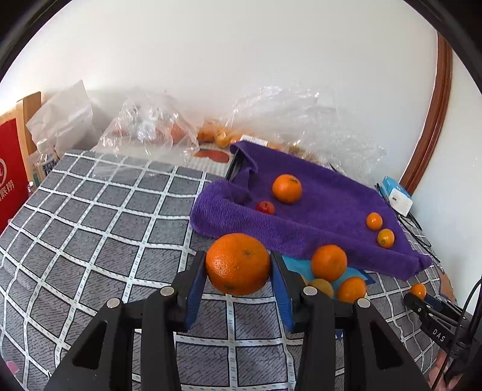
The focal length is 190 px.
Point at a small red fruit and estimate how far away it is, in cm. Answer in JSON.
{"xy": [265, 207], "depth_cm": 21.1}
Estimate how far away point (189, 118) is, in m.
0.316
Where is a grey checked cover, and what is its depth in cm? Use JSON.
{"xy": [87, 241], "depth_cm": 13.5}
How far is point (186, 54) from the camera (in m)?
0.324
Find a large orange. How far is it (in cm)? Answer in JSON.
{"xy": [238, 266], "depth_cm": 9.9}
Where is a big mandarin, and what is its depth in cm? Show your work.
Position in the image: (286, 189)
Endpoints: (276, 178), (298, 200)
Span in pixels = √((298 - 276)² + (200 - 178)²) = 31 px
Actual span ≈ 4.2 cm
Distance = focal length · actual span / span in pixels = 190 · 4.2 / 31 = 25.7 cm
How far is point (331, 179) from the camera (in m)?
0.343
